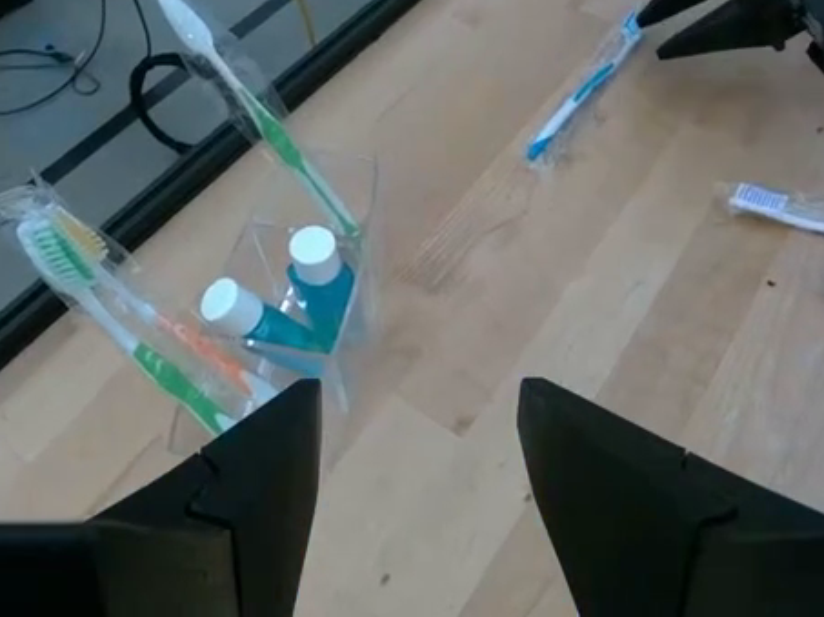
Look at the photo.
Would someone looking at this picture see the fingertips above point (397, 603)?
yes
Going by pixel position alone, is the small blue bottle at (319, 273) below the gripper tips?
no
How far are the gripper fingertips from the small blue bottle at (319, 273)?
approximately 17.8 centimetres
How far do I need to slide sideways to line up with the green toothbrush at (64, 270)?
10.9 centimetres left
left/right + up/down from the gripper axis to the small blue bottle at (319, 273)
3.2 centimetres left and 3.1 centimetres down
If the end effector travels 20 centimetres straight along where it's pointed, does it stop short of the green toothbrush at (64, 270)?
no
